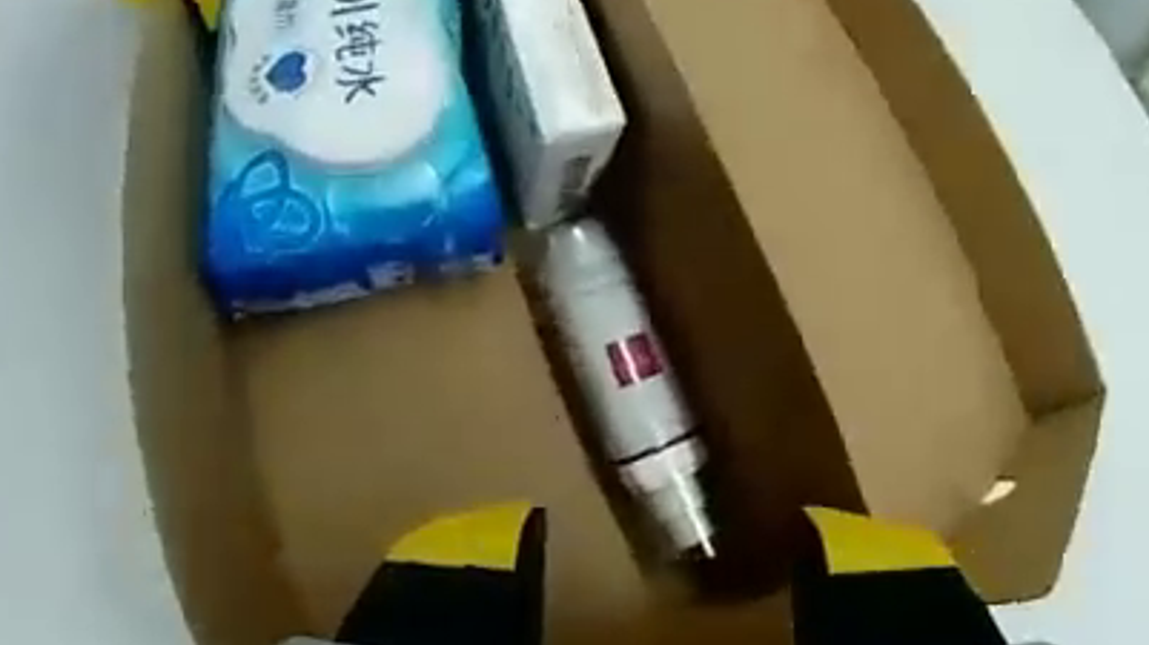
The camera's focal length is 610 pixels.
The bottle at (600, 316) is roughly 1 inch across.
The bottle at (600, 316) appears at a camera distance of 8 inches.
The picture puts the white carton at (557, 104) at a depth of 7 inches.
